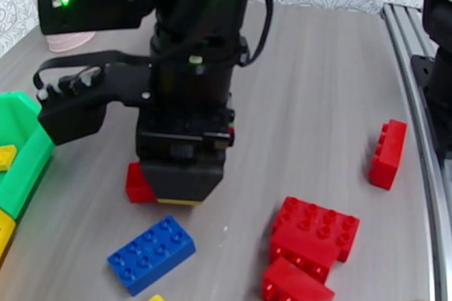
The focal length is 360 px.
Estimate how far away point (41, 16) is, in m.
0.152
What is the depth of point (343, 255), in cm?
25.1
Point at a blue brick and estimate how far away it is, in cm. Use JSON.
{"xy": [146, 259], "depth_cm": 25.4}
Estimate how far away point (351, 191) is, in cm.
30.7
